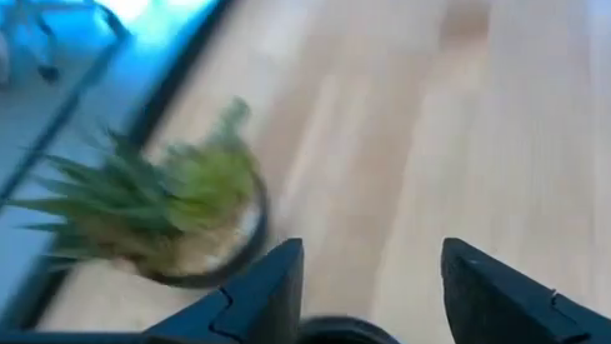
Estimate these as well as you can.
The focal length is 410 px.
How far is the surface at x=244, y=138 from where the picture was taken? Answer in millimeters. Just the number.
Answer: 376
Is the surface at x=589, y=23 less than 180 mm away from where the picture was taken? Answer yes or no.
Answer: no
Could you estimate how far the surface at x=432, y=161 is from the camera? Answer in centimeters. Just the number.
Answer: 32.7
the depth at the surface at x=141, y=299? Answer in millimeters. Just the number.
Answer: 309
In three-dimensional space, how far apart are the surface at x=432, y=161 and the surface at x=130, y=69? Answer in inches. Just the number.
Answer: 66.9
